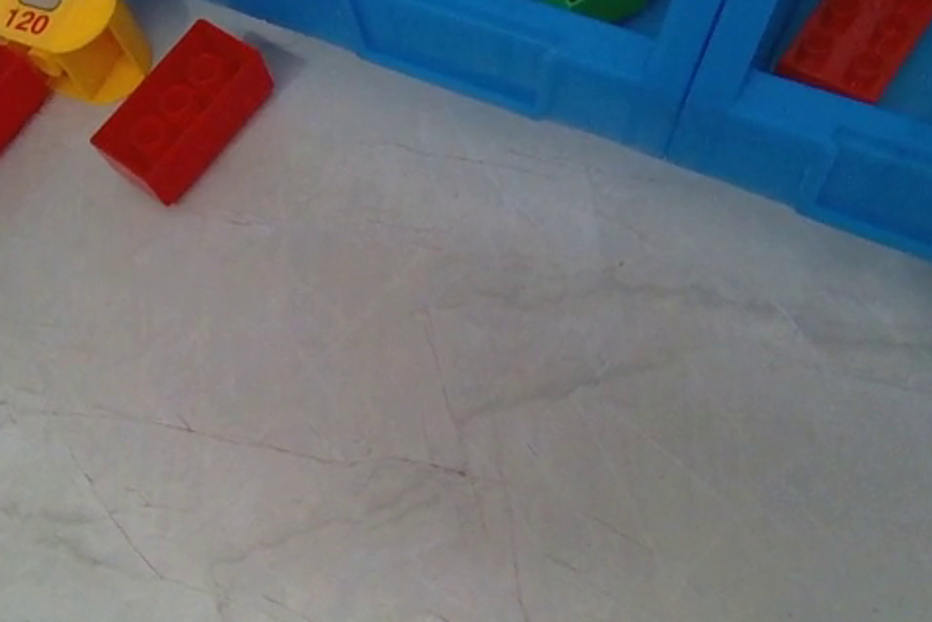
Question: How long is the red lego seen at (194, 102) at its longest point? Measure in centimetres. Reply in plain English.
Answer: Best guess, 6.4 cm.

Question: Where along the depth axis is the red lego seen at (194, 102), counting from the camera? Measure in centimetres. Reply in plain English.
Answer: Approximately 28.0 cm.

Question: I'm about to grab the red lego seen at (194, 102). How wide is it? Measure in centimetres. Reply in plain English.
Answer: About 3.7 cm, judging by the image.

